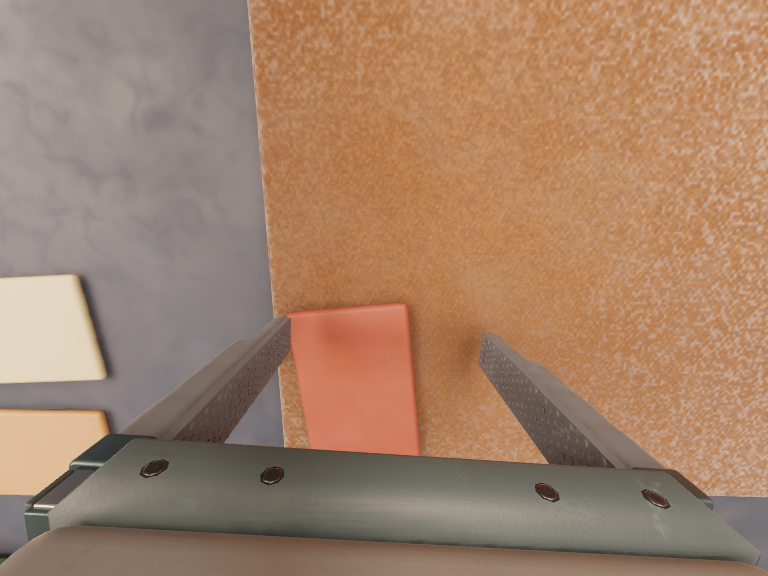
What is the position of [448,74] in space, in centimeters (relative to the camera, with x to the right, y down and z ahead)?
(4.1, -13.6, 19.2)

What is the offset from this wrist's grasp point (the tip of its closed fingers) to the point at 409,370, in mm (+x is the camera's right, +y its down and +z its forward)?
(18, 27, 27)

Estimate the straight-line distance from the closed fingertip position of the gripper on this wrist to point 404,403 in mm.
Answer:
66

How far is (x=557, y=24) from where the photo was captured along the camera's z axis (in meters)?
0.185

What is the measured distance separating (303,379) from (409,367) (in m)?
0.084

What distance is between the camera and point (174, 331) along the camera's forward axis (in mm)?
252

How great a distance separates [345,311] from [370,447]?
0.119 m

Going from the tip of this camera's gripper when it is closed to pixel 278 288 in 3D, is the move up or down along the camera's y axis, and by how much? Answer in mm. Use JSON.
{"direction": "up", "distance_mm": 36}

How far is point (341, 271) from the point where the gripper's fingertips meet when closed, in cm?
6.2

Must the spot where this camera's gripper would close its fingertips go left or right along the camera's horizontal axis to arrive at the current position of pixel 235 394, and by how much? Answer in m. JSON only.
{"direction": "left", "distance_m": 0.063}

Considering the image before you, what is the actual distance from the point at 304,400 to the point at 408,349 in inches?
3.68

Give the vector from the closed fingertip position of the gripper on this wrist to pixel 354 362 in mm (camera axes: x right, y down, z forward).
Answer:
(-24, 21, 27)

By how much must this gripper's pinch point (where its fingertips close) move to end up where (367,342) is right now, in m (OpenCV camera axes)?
(-0.014, 0.005, 0.023)

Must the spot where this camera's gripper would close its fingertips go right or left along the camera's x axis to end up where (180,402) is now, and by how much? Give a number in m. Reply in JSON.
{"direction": "left", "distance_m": 0.070}

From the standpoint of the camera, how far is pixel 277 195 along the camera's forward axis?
0.698ft

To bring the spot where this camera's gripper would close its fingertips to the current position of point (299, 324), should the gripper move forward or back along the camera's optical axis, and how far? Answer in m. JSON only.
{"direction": "forward", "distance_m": 0.021}

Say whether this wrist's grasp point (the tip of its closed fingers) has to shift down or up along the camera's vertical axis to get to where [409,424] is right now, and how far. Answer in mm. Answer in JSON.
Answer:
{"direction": "down", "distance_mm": 74}

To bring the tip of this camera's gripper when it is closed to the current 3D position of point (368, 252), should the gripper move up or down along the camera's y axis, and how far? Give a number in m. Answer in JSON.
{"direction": "up", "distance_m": 0.062}

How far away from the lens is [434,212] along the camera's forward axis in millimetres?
212

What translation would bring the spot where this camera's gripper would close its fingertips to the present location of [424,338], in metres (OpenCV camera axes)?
(0.030, 0.003, 0.029)
